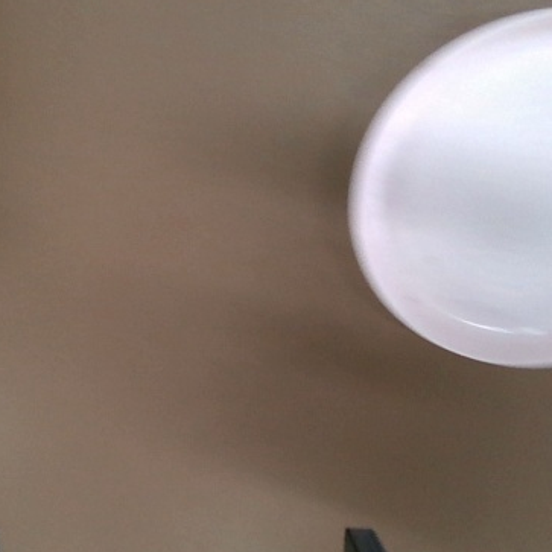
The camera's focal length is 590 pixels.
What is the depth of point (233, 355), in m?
0.420
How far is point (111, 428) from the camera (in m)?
0.487
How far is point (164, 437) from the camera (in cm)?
47.1
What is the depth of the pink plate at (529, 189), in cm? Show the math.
Real span ≈ 18.7 cm
Edges: (523, 14), (523, 367)
Span in the image = 367 − 14 = 353 px
Depth = focal length × real span / span in the image = 590 × 18.7 / 353 = 31.3 cm
